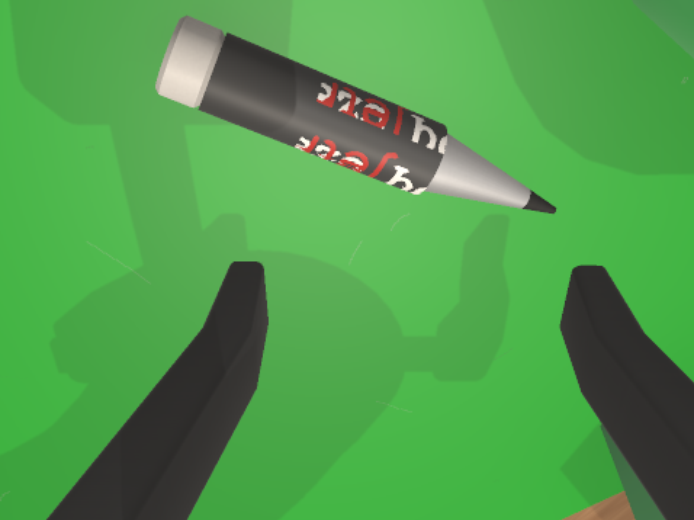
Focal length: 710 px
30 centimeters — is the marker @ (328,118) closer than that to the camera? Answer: Yes.
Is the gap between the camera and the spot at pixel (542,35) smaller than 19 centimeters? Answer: Yes.
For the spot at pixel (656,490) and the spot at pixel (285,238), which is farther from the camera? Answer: The spot at pixel (285,238).
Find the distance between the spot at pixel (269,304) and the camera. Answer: ~18.9 centimeters.
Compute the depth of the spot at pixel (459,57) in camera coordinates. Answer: ~14.8 centimeters.
